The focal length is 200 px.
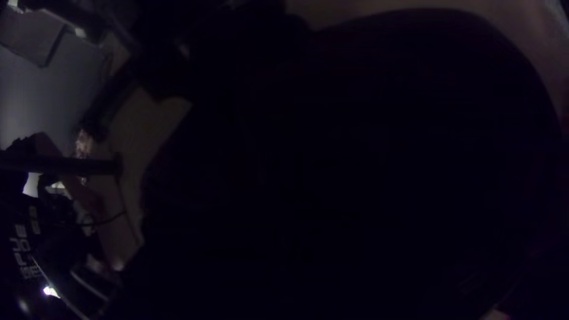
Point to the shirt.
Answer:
(355, 160)

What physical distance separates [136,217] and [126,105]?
0.194 metres

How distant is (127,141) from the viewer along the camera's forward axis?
26.7 centimetres

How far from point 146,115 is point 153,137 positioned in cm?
4.1

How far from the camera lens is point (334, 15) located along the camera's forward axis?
15.0 cm

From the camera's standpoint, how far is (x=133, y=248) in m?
0.253

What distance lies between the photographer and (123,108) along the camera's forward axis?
28.6 centimetres

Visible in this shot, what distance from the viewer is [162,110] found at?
22.5 centimetres

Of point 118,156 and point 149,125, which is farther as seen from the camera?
point 118,156

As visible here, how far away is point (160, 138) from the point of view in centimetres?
22.0

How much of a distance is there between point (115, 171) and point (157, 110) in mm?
170

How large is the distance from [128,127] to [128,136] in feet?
0.054

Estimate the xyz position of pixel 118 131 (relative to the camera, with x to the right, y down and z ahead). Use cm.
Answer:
(-31.1, -0.7, 28.7)

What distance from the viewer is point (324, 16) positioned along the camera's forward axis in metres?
0.153

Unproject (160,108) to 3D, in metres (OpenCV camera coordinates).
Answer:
(-0.162, -0.036, 0.229)

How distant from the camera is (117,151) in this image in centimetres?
28.4
